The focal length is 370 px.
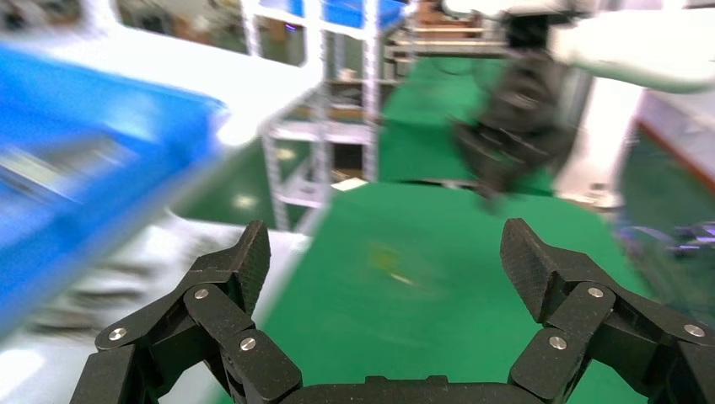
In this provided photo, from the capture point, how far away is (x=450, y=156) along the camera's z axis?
119.7 centimetres

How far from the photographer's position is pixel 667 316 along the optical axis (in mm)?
95
